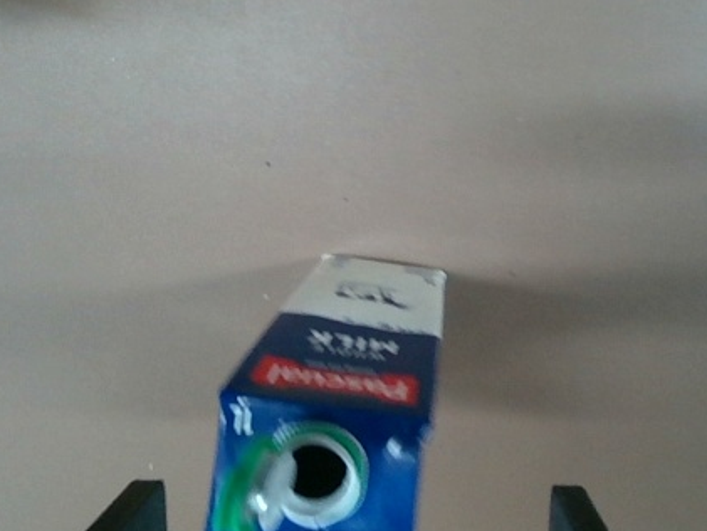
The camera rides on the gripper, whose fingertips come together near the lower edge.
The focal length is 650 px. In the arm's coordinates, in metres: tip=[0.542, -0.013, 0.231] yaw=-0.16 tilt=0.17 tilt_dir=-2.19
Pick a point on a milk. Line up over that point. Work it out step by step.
Milk: pixel (326, 442)
Spot straight below the gripper: (377, 441)
Offset right in the image ≈ -0.016 m
Offset up in the image ≈ -0.001 m
Image right, in the arm's axes = (cos(yaw), sin(yaw)) = (cos(-0.16), sin(-0.16)) = (0.987, -0.159)
Image up, in the arm's axes = (-sin(yaw), cos(yaw)) = (0.159, 0.987)
Move = offset right × image right + offset up × image up = -0.016 × (0.987, -0.159) + (-0.001) × (0.159, 0.987) = (-0.016, 0.002) m
New position = tip + move = (0.542, -0.013) + (-0.016, 0.002) = (0.526, -0.011) m
Length of the move = √((-0.016)² + 0.002²) = 0.016 m
Already lined up (within 0.02 m)? 0.016 < 0.02, so yes
